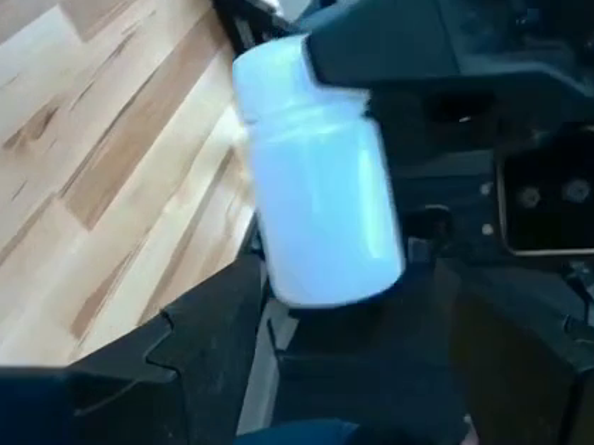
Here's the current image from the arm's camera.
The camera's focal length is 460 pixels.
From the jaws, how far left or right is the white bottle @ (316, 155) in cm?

Left by 1.0 centimetres.

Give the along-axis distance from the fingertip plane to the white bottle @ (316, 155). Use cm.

0.9 centimetres.

